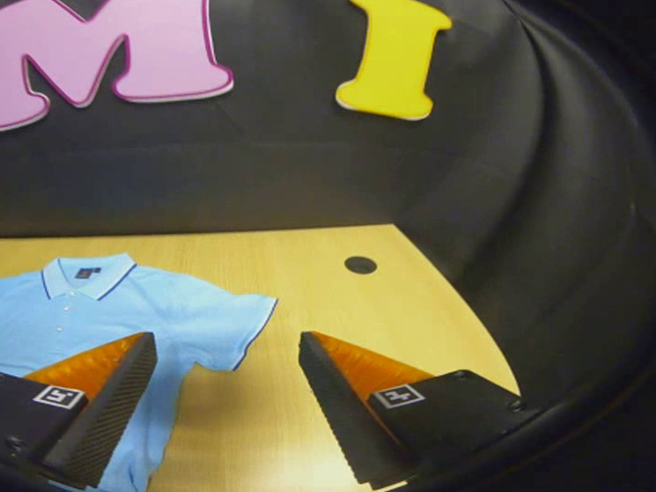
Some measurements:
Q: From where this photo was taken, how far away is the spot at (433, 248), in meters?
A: 0.761 meters.
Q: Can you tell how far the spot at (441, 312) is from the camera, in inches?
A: 17.6 inches.
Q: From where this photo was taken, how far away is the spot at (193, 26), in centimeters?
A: 22.1 centimeters.
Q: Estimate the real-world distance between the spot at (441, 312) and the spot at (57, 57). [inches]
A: 26.9 inches.
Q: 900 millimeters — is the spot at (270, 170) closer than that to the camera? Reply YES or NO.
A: YES.
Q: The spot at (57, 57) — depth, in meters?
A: 0.163 meters.
